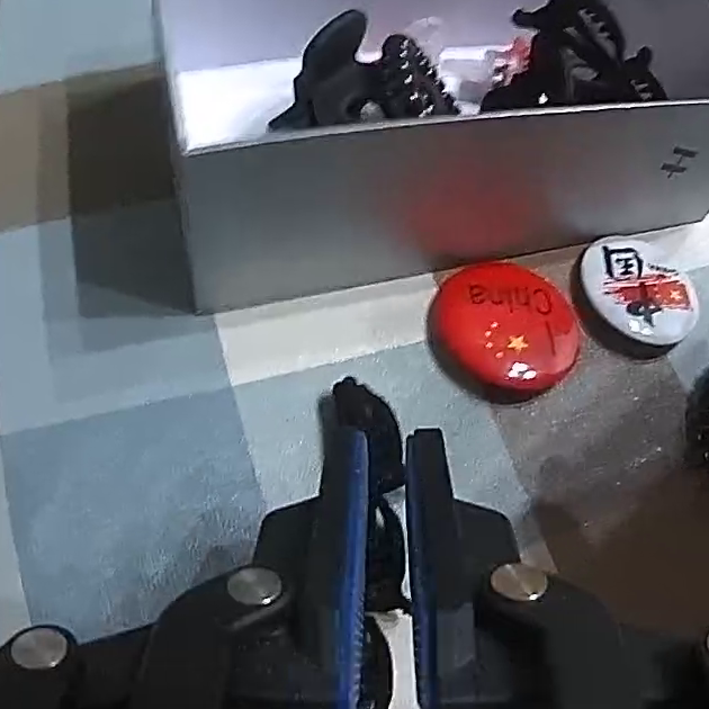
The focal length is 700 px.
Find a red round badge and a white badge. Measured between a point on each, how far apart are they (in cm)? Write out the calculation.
Red round badge: at (504, 321), depth ≈ 18.8 cm
White badge: at (642, 296), depth ≈ 20.1 cm
Difference across the image ≈ 4.6 cm
Depth difference = 20.1 − 18.8 = 1.3 cm
Total distance = √(difference across the image² + depth difference²) = √(4.6² + 1.3²) = 4.8 cm
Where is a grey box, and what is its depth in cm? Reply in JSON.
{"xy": [285, 215], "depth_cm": 15.5}
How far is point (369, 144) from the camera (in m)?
0.14
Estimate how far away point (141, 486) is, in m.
0.15
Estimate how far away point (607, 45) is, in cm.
19.7
